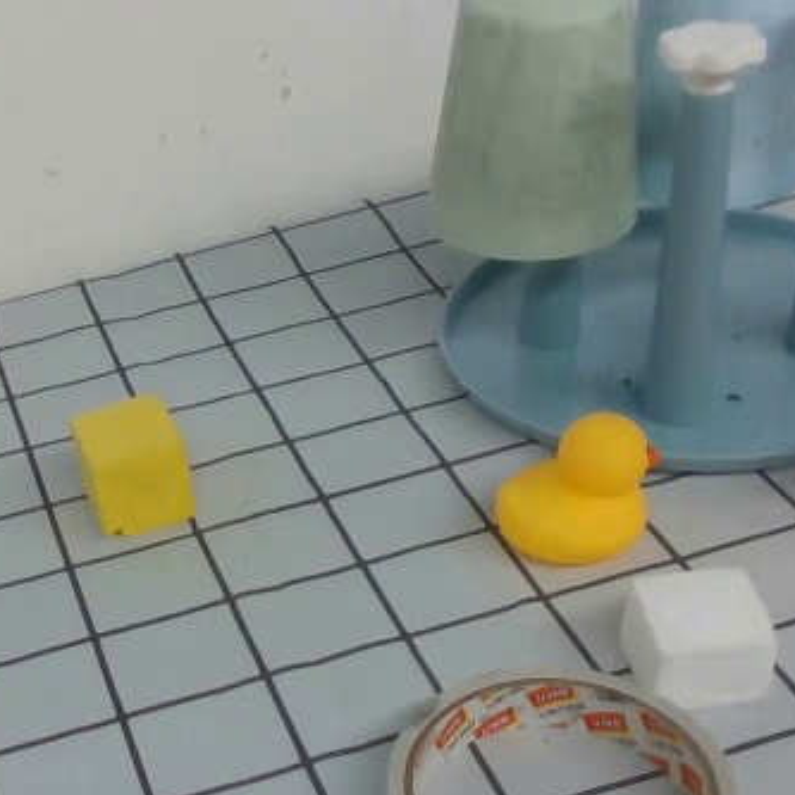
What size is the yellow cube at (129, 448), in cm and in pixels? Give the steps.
True size: about 4.8 cm
Edges: (117, 405), (152, 529)
Apparent size = sqrt((152 - 117)^2 + (529 - 405)^2) = 129 px
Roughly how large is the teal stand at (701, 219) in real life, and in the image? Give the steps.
True size: about 12.3 cm
Edges: (673, 424), (719, 93)
Apparent size = sqrt((719 - 673)^2 + (424 - 93)^2) = 334 px
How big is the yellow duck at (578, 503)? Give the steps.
True size: about 5.3 cm
Edges: (524, 552), (647, 443)
Apparent size = sqrt((647 - 524)^2 + (552 - 443)^2) = 164 px
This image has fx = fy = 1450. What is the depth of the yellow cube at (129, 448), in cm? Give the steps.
Distance from the camera = focal length * true size / apparent size = 1450 * 4.8 / 129 = 54.0 cm
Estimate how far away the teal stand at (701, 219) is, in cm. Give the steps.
Distance from the camera = focal length * true size / apparent size = 1450 * 12.3 / 334 = 53.4 cm
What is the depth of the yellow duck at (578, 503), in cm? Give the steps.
Distance from the camera = focal length * true size / apparent size = 1450 * 5.3 / 164 = 46.9 cm
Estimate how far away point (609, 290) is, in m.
0.627
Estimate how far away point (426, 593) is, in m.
0.496
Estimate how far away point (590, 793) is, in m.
0.420
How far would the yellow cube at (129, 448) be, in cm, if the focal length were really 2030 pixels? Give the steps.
Distance from the camera = focal length * true size / apparent size = 2030 * 4.8 / 129 = 75.5 cm
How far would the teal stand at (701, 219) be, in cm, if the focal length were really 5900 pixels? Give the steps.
Distance from the camera = focal length * true size / apparent size = 5900 * 12.3 / 334 = 217.3 cm
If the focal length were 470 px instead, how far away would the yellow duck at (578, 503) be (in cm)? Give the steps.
Distance from the camera = focal length * true size / apparent size = 470 * 5.3 / 164 = 15.2 cm
